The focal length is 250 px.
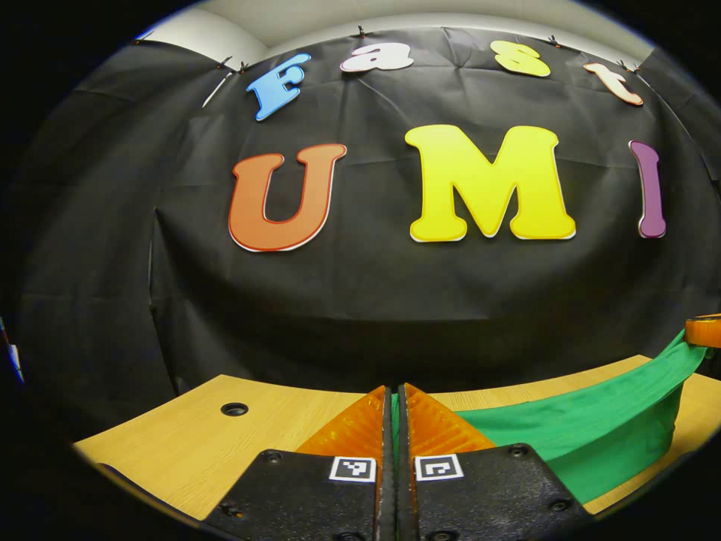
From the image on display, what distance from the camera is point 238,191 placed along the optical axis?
54.1cm

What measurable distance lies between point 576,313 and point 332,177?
0.656 meters

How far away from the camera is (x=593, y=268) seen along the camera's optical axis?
13.15 inches

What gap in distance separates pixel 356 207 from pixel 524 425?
0.562 m

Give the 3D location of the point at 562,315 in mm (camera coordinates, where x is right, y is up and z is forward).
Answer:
(423, -110, 371)

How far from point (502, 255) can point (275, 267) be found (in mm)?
482

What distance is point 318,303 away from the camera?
19.76 inches

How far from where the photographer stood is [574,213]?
0.338 metres

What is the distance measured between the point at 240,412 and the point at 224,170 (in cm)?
66.7

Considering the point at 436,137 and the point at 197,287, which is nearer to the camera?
the point at 436,137

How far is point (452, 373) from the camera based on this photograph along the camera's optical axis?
446 millimetres

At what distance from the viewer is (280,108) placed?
543 millimetres

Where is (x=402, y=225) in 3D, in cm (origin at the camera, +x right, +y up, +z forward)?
(8.3, 10.3, 47.3)

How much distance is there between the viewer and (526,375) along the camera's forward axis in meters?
0.399

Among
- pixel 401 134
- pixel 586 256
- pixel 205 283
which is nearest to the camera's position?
pixel 586 256

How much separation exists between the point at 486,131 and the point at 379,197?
0.993ft

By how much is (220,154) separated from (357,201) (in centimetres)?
48.0

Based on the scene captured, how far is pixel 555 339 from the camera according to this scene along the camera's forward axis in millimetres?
378

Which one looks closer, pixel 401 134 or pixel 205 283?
pixel 401 134

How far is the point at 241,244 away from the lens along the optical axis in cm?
53.2

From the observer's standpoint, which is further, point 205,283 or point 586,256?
point 205,283

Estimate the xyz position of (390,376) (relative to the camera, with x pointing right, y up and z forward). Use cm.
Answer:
(6.1, -26.3, 48.0)

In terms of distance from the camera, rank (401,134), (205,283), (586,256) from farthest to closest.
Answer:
(205,283) → (401,134) → (586,256)
